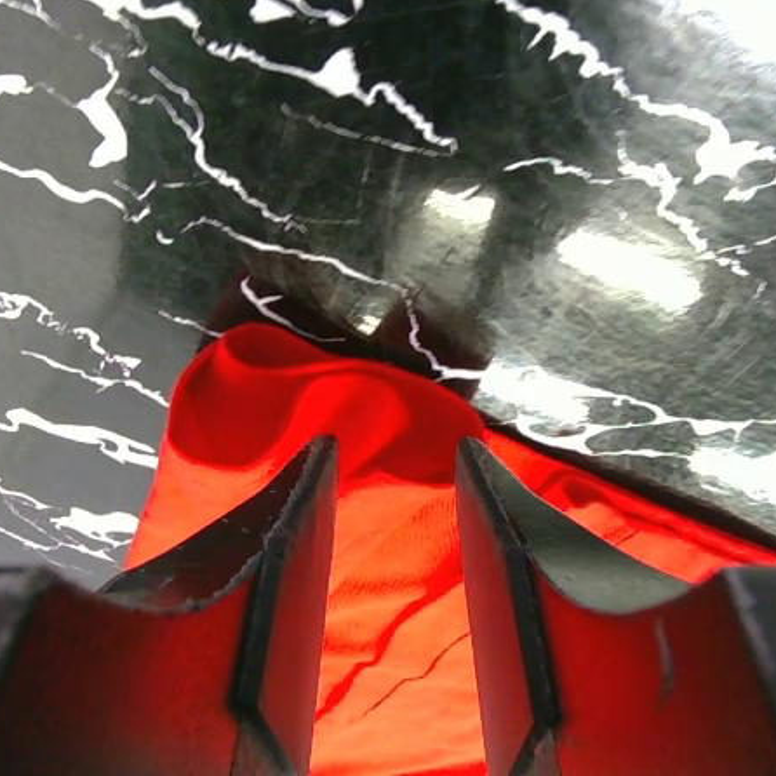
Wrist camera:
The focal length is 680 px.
(1) Which direction and how far sideways to align the fingertips with the red cloth at <261, 392>? Roughly is fine. Spell it out.
Solution: Left three centimetres.
